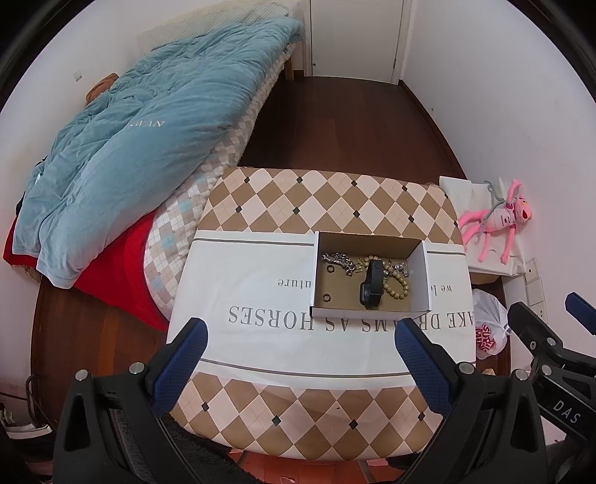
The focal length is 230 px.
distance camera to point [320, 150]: 118.7 centimeters
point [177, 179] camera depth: 43.3 centimeters
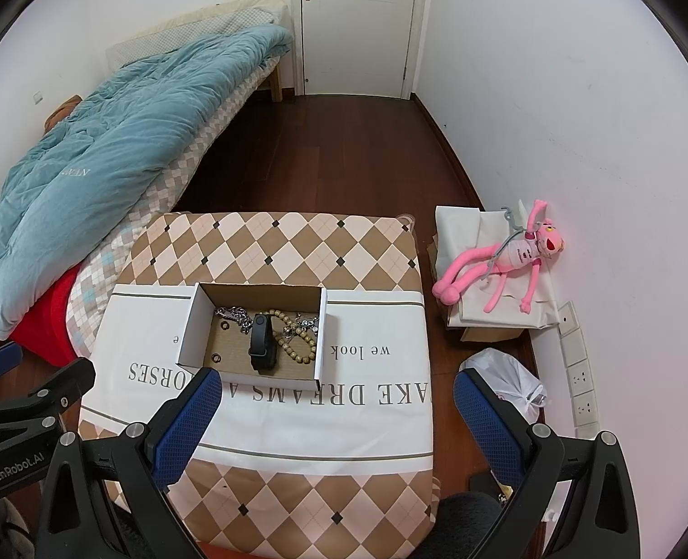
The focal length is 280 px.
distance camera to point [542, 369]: 69.2 centimeters
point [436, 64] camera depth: 136.3 centimeters
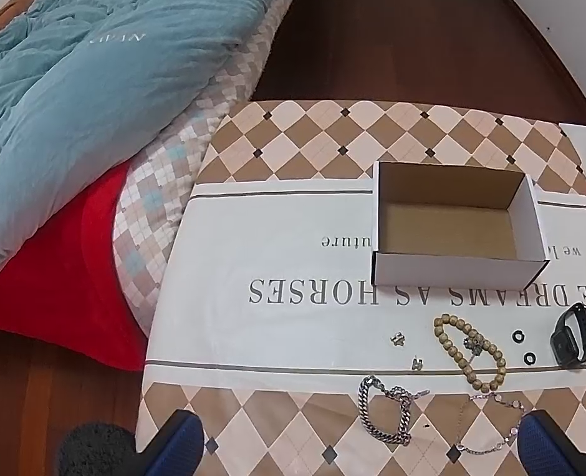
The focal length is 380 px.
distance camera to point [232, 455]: 33.1 centimeters
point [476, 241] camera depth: 41.4 centimeters
